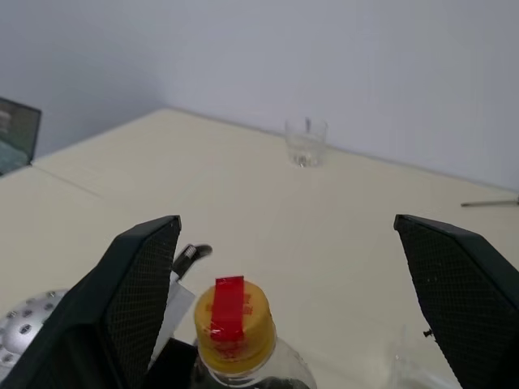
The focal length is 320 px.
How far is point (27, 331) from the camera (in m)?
0.195
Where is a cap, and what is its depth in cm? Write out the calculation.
Location: (236, 318)
Edges: (196, 331), (272, 320)
Apparent size = sqrt((272 - 196)^2 + (331 - 320)^2) = 77 px
Real size: about 2.7 cm
Depth = focal length * real size / apparent size = 320 * 2.7 / 77 = 11.2 cm
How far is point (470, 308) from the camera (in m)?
0.069
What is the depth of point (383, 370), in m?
0.318
